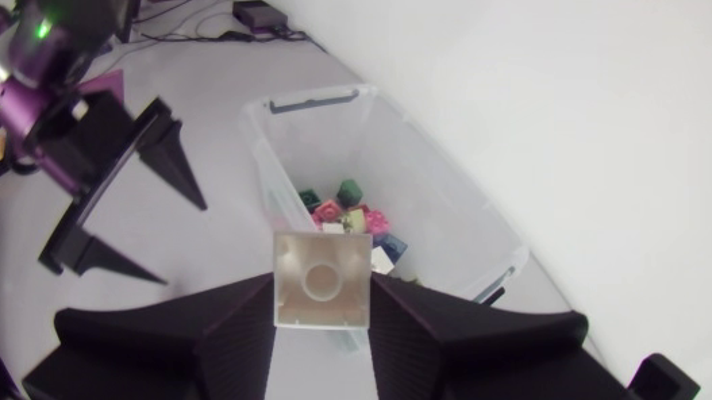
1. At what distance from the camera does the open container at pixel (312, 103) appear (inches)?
13.8
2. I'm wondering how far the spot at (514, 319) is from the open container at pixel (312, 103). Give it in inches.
13.4
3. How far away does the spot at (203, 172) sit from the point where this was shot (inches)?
17.6
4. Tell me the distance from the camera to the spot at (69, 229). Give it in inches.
5.2
